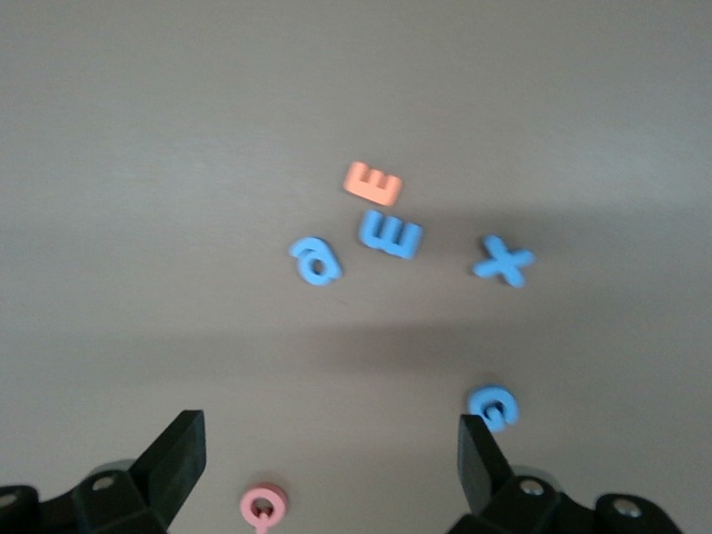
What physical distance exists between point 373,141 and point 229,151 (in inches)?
3.80

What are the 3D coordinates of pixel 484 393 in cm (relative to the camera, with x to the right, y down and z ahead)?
(8.8, 8.6, 30.4)

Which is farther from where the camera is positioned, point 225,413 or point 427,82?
point 225,413

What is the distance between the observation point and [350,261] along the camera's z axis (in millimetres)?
298

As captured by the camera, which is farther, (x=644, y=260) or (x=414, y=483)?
(x=414, y=483)

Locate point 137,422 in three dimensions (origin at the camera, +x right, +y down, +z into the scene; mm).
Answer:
(-165, 112, 318)

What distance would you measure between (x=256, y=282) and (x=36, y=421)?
0.655 ft

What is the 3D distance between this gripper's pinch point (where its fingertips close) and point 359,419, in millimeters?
158

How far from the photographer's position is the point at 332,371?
31.0 cm

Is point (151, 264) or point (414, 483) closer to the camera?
point (151, 264)

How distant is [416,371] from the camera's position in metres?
0.308

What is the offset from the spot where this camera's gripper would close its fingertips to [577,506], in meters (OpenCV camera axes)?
(0.064, -0.004, -0.059)

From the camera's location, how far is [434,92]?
0.921ft

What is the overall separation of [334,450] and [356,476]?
27 millimetres

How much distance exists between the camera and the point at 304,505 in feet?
1.070

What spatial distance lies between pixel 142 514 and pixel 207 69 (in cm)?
27.2

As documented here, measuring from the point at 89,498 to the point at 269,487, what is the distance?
0.814 feet

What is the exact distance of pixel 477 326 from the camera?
30.3 centimetres

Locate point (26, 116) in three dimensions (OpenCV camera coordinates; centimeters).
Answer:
(-22.4, -10.4, 28.7)

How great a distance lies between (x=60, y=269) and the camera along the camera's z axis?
0.991 feet

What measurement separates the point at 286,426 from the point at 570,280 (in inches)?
8.97

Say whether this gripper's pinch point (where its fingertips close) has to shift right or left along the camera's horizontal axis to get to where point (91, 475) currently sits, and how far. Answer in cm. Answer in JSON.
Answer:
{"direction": "left", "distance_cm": 5.6}

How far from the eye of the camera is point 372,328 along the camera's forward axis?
0.305 meters

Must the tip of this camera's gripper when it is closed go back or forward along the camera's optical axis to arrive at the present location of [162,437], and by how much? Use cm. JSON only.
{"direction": "back", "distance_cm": 3.7}

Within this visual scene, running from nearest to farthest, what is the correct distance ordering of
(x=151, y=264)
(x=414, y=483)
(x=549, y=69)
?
(x=549, y=69)
(x=151, y=264)
(x=414, y=483)

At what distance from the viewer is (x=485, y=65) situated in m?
0.277

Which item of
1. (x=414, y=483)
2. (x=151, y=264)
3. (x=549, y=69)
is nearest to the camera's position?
(x=549, y=69)
